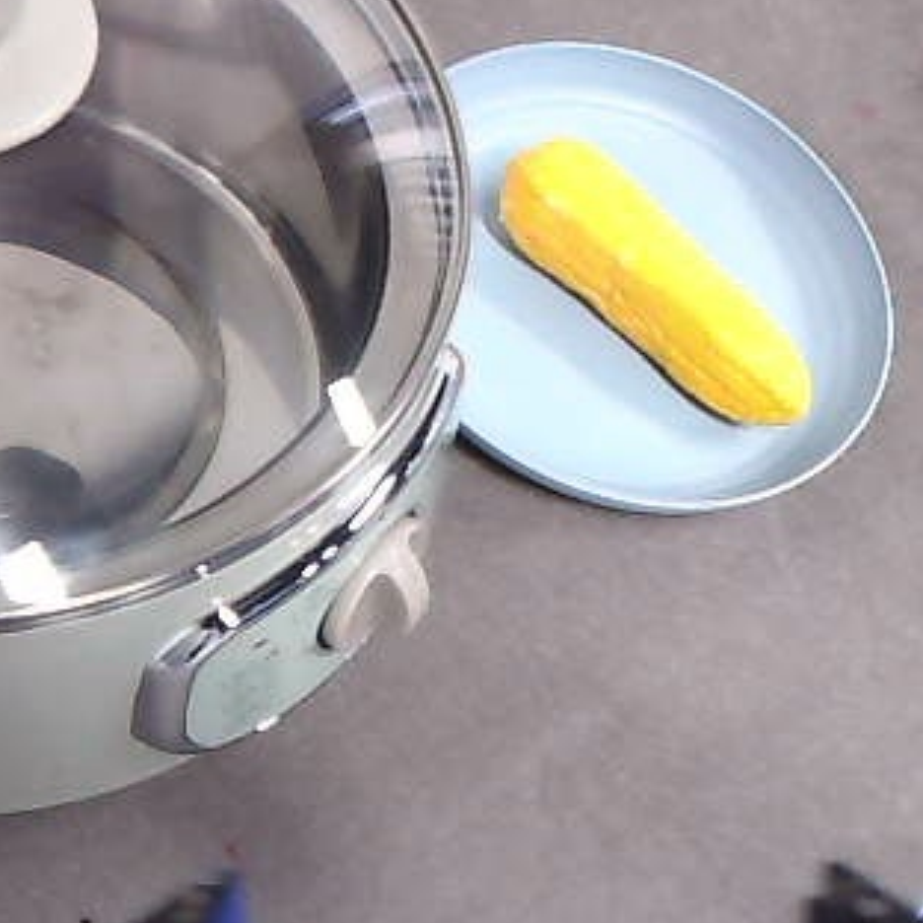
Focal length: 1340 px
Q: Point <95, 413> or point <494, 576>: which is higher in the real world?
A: point <95, 413>
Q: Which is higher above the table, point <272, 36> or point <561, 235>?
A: point <272, 36>
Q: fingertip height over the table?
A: 25.8 cm
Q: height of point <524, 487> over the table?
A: 0.0 cm
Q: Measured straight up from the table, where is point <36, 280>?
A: 4.8 cm
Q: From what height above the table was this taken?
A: 38.7 cm
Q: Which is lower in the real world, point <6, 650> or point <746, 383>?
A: point <746, 383>
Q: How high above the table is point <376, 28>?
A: 13.0 cm
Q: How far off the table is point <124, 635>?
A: 12.3 cm
